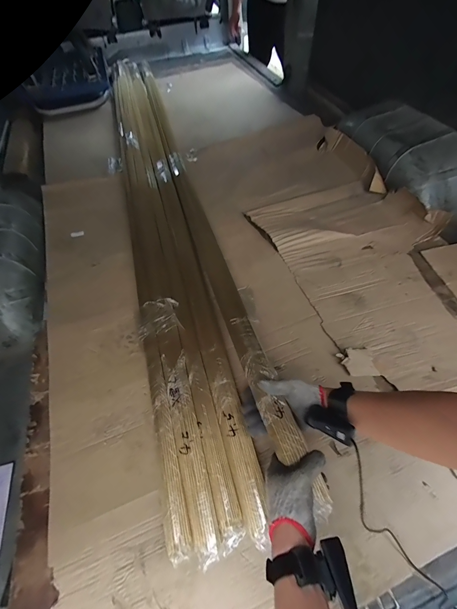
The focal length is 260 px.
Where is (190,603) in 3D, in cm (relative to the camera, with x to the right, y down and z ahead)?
(-6.1, 47.9, 41.9)

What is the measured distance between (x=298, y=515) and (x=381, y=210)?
87.8 cm

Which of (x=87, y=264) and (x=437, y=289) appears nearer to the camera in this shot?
(x=437, y=289)

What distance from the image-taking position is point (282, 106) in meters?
1.41

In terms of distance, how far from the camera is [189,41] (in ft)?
6.81

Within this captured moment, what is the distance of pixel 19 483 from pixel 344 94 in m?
1.89

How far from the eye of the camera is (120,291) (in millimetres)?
771

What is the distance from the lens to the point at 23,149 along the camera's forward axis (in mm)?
1190

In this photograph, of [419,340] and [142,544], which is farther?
[419,340]

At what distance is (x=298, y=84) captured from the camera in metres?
1.43

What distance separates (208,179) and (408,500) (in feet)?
3.88

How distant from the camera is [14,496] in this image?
1.686ft

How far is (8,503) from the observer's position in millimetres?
515

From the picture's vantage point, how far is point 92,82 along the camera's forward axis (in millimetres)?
1542

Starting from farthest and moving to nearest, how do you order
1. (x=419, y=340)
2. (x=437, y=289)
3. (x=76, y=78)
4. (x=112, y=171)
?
(x=76, y=78) → (x=112, y=171) → (x=437, y=289) → (x=419, y=340)

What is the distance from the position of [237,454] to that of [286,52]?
78.82 inches

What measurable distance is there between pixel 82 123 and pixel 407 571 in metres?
2.16

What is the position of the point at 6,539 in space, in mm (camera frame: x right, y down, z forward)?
(-406, 431, 479)

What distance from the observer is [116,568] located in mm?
444

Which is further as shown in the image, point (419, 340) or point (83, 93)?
point (83, 93)

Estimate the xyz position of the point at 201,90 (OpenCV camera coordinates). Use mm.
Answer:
(-157, -1227, 1504)

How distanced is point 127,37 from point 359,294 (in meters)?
2.60

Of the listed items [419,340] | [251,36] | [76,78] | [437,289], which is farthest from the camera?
[251,36]
